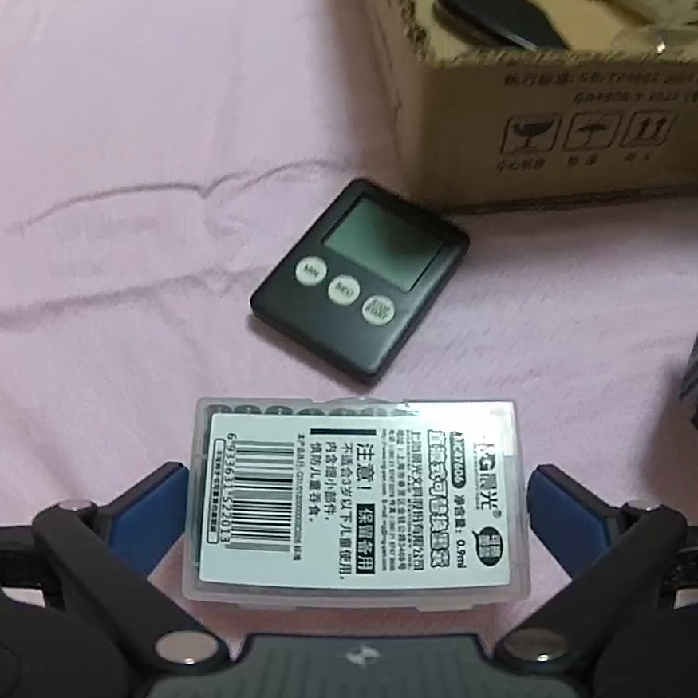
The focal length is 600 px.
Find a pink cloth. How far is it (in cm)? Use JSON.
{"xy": [149, 128], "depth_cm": 25.3}
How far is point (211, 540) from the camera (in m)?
0.139
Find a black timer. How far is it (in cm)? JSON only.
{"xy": [352, 289], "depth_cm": 20.5}
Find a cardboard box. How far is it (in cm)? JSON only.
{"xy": [490, 128], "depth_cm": 18.6}
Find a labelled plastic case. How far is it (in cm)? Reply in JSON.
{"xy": [357, 502], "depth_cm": 14.4}
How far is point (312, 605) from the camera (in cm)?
13.4
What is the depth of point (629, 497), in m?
0.181
